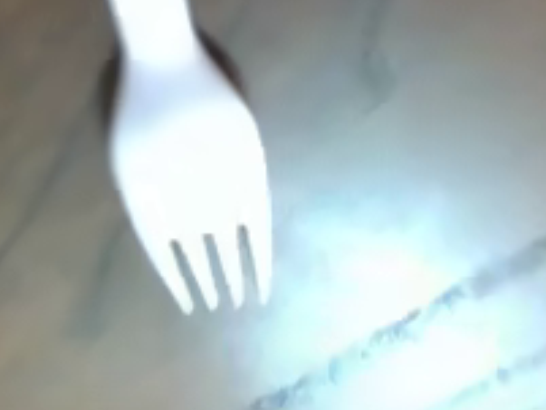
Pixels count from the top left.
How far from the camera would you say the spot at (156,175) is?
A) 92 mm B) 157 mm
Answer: B
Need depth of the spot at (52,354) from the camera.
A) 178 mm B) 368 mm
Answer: A
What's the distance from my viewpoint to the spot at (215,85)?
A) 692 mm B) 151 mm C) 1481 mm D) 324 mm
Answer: B
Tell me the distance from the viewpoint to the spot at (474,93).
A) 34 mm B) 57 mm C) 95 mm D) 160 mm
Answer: D
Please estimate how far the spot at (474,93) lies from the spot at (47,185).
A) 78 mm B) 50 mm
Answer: A
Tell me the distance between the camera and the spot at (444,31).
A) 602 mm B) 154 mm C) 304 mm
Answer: B
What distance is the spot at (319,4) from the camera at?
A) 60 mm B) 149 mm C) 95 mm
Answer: B
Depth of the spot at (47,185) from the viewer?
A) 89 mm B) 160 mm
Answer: B
